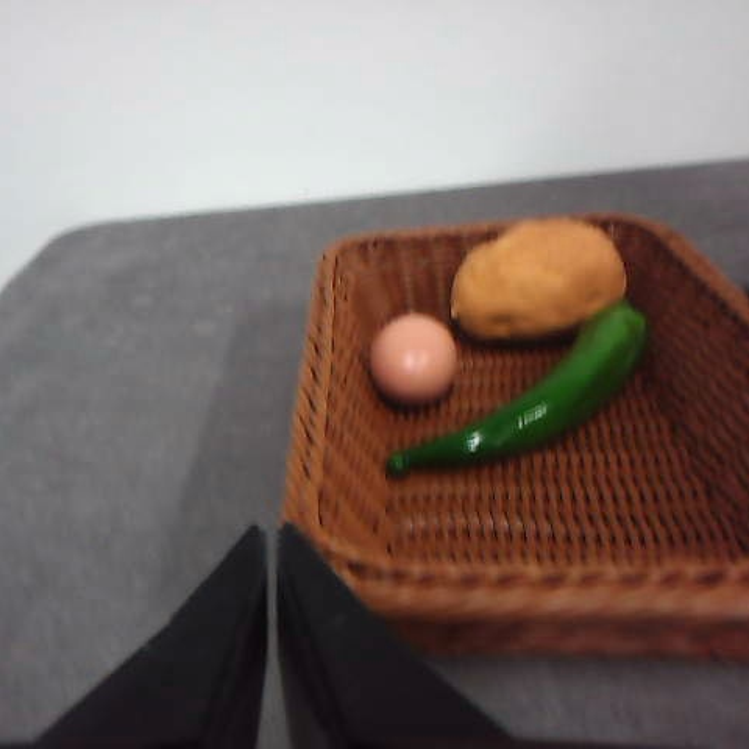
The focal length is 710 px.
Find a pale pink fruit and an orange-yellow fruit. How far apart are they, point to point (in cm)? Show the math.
Pale pink fruit: pixel (415, 356), depth ≈ 33.9 cm
Orange-yellow fruit: pixel (537, 280), depth ≈ 36.1 cm
Offset across the image ≈ 7.7 cm
Depth offset = 36.1 - 33.9 = 2.2 cm
Distance = √(offset across the image² + depth offset²) = √(7.7² + 2.2²) = 8.0 cm
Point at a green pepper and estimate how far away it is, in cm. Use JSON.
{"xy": [542, 403], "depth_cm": 31.0}
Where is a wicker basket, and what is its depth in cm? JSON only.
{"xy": [342, 517], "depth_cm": 25.1}
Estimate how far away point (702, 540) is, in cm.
26.9
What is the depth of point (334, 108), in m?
0.678
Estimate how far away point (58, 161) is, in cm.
71.0
